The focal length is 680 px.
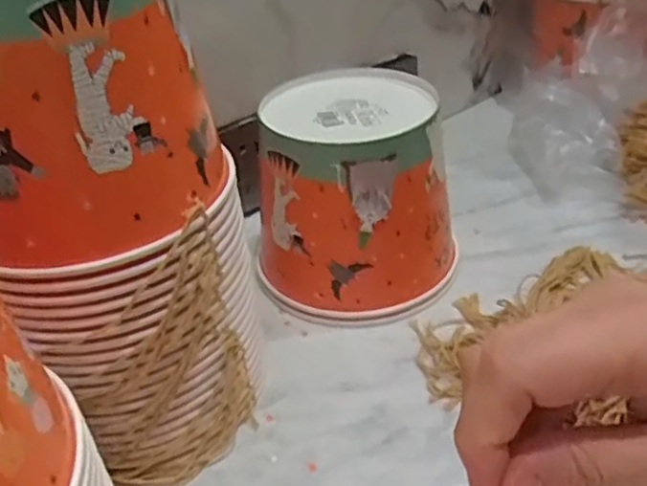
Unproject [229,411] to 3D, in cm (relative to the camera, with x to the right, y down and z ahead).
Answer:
(-5.8, 10.4, 41.5)

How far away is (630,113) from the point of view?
2.115 ft

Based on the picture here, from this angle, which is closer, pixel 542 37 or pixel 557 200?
pixel 557 200

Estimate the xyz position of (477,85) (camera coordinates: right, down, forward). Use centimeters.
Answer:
(18.0, -18.5, 79.4)

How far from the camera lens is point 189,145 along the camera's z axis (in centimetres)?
34.2

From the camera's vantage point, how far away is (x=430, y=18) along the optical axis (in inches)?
27.74

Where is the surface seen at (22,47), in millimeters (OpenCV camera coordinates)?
(-123, -80, 277)

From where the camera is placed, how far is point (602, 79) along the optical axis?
24.50 inches

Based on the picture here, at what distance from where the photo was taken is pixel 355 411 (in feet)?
1.434

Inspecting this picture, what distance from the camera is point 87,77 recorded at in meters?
0.291

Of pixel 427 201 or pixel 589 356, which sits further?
pixel 427 201

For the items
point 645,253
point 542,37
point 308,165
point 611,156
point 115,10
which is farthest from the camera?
point 542,37

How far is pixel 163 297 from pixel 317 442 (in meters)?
0.143

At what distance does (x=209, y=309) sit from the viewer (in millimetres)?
377

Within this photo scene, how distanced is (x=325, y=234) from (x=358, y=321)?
2.85 inches

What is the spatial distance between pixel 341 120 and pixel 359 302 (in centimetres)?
13.3

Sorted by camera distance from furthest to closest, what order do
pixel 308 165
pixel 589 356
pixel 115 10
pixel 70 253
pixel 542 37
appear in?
pixel 542 37, pixel 308 165, pixel 70 253, pixel 115 10, pixel 589 356

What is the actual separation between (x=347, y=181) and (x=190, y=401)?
171mm

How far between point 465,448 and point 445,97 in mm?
618

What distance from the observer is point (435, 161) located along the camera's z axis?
18.66 inches

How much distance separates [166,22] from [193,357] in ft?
0.582

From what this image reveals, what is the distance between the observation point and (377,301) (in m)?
0.494

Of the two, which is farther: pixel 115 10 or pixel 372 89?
pixel 372 89
